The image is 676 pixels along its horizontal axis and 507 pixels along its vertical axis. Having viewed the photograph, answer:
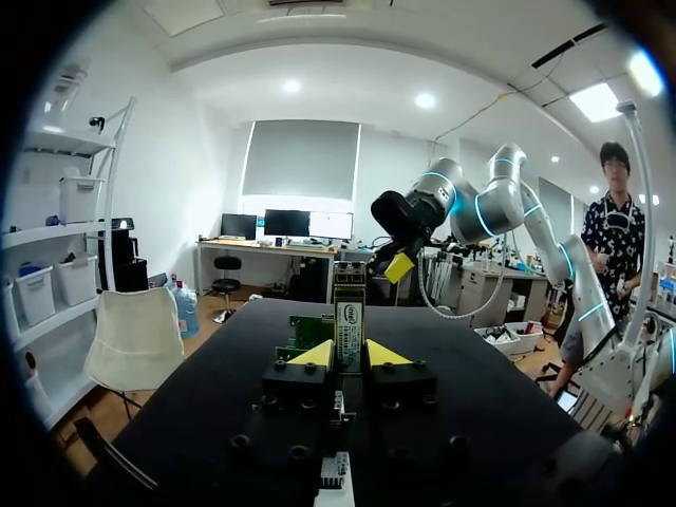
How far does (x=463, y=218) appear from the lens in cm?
43.2

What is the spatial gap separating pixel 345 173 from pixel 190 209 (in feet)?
6.883

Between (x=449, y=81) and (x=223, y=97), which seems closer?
(x=449, y=81)

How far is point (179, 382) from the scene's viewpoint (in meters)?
0.242

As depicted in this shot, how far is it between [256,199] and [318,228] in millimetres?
1040

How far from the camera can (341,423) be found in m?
0.101

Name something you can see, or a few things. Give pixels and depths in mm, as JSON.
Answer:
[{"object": "optical module", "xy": [349, 322], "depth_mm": 115}]

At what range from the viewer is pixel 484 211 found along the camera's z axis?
0.389m

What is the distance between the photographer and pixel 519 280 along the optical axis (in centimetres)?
190.5

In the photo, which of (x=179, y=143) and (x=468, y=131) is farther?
(x=468, y=131)

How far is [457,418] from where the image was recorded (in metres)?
0.240

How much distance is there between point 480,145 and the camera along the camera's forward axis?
8.838 feet

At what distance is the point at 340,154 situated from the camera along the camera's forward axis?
9.380 ft

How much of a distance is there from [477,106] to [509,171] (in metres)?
2.331

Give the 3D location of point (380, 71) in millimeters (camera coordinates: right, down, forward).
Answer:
(322, -1861, 1609)

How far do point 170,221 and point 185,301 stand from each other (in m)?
1.002

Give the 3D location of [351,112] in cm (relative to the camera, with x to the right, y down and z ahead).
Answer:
(3.8, -195.5, 251.7)

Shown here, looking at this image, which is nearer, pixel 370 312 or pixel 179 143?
pixel 370 312
